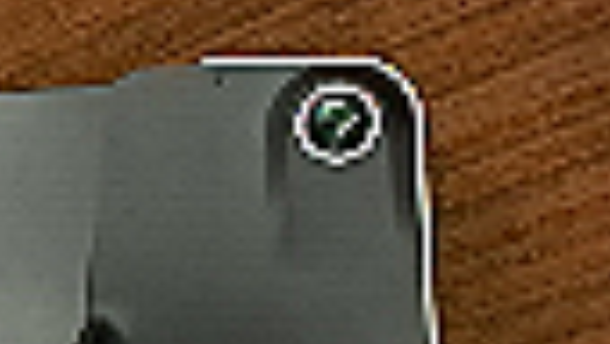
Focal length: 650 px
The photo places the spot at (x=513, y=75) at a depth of 28 in.
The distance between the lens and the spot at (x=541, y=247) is 28 in.
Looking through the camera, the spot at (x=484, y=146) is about 28 in away.
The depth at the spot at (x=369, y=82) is 18 in.
